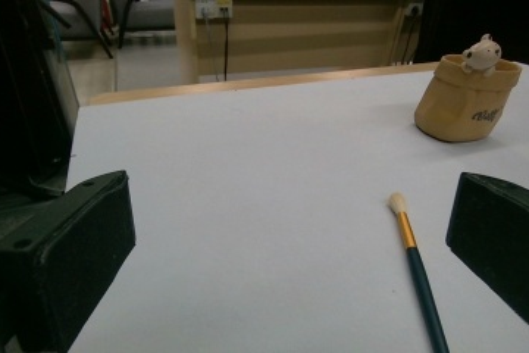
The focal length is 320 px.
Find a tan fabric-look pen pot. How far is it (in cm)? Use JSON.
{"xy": [459, 111], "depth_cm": 32.3}
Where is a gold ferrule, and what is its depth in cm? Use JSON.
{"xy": [403, 219], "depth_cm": 22.6}
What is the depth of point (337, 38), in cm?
179.0
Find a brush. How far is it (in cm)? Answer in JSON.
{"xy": [396, 199], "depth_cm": 24.3}
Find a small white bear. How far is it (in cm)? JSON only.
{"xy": [482, 55], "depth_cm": 28.9}
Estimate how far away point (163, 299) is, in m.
0.178
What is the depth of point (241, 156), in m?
0.305
